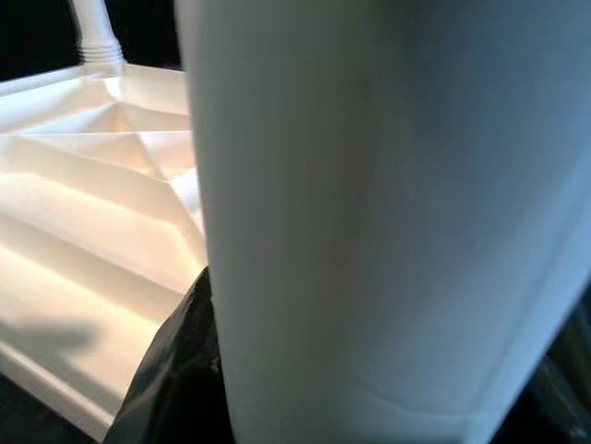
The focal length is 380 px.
range to pixel (x=329, y=55): 0.05m
deeper object, pixel (x=30, y=274) vs pixel (x=128, y=393): pixel (x=30, y=274)
distance pixel (x=30, y=274) to pixel (x=411, y=131): 0.18m
pixel (x=178, y=338) depth estimate: 0.06m
pixel (x=411, y=131) depth (from camera): 0.05m
